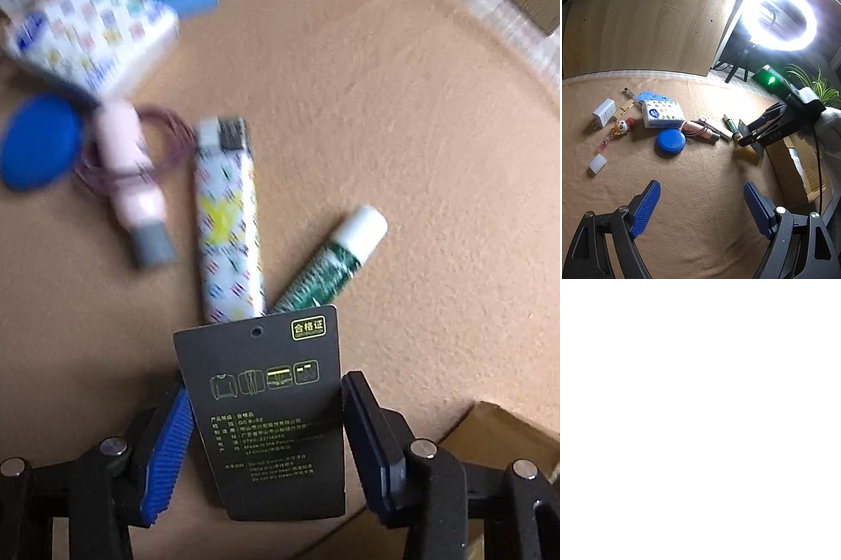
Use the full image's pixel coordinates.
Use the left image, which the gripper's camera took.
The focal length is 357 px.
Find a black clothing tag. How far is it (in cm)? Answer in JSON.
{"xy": [266, 407], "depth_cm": 10.5}
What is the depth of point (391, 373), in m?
0.157
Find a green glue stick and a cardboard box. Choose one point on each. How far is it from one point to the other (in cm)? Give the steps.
Green glue stick: pixel (330, 263), depth: about 14.5 cm
Cardboard box: pixel (525, 442), depth: about 10.2 cm
Offset in the image plane: about 10.3 cm
Depth offset = 14.5 - 10.2 = 4.3 cm
Distance = sqrt(offset in the image plane^2 + depth offset^2) = sqrt(10.3^2 + 4.3^2) = 11.2 cm
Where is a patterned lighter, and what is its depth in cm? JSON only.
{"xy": [228, 228], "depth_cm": 14.7}
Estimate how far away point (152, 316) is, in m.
0.157
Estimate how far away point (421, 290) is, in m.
0.157
